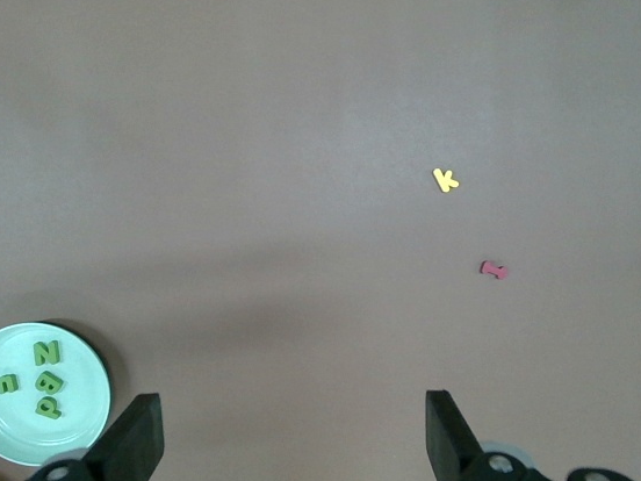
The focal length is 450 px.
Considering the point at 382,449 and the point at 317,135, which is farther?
the point at 382,449

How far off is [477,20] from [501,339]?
0.422 m

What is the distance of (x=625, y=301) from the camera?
1.975 feet

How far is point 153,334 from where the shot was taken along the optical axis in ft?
2.018

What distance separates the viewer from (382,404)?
24.46 inches

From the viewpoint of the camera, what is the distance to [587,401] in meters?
0.617

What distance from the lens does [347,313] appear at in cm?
60.8

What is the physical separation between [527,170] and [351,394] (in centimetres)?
38.3

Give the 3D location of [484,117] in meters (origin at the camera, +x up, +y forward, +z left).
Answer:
(0.160, 0.579, -0.214)

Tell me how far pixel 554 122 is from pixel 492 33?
0.462ft

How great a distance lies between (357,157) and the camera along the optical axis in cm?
58.7

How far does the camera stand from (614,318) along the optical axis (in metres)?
0.605

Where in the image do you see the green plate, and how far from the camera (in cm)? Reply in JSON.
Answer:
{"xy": [76, 422], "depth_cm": 62.3}

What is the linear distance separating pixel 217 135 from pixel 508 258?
41.8cm

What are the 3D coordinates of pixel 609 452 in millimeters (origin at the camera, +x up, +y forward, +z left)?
(-297, 625, -405)

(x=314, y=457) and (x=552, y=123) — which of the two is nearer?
(x=552, y=123)

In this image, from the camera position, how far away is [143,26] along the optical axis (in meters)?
0.573

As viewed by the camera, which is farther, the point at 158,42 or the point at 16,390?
the point at 16,390
